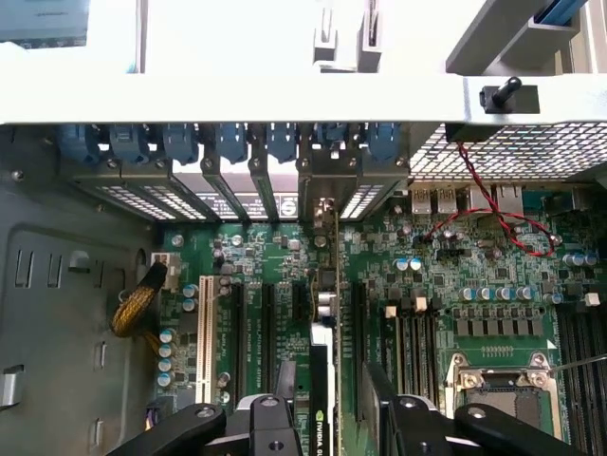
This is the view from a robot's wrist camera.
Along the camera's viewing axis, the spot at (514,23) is 9.6 inches out.
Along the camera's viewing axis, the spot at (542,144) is 7.1 inches out.
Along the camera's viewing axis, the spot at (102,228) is 7.8 inches out.
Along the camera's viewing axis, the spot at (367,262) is 10.4 inches out.
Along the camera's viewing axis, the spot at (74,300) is 6.8 inches out.
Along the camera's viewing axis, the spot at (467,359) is 9.9 inches out.
